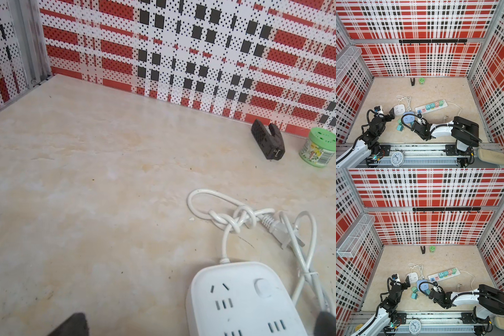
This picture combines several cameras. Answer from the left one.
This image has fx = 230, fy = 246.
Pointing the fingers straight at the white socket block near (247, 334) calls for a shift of 4.0 centimetres to the right and 9.4 centimetres down.
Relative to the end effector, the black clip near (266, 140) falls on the right.
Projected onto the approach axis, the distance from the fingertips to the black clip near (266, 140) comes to 39.9 centimetres.
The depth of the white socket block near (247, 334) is 19.2 centimetres.
